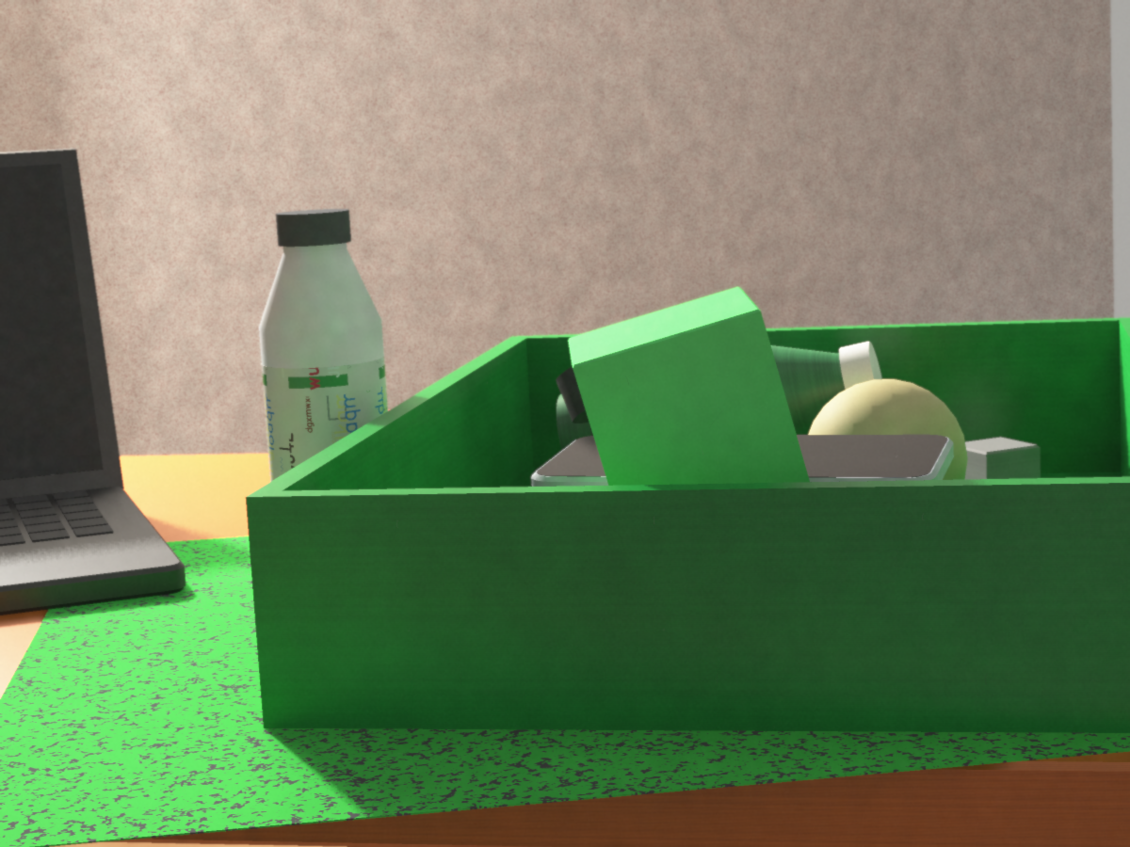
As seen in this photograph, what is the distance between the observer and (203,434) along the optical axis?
424.8 cm

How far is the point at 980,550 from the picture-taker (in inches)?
24.45

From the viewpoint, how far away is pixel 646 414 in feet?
2.196

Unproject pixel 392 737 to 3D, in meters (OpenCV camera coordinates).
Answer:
(-0.054, 0.097, 0.656)

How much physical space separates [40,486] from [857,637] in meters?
0.534

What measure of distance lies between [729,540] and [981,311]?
5229 millimetres

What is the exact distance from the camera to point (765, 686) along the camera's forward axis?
25.19 inches

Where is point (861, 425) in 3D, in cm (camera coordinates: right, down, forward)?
(11.9, 0.1, 85.1)

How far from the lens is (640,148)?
4.914 metres

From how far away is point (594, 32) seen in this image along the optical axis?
479.5cm

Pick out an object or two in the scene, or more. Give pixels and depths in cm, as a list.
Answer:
- cube (688, 396): 66.8 cm

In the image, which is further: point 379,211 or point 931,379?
point 379,211

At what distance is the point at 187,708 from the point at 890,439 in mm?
272

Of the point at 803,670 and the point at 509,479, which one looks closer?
the point at 803,670

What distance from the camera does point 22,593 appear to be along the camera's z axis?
0.842m

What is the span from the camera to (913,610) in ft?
2.059

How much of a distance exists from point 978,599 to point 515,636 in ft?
0.462

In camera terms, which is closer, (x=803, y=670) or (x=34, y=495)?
(x=803, y=670)
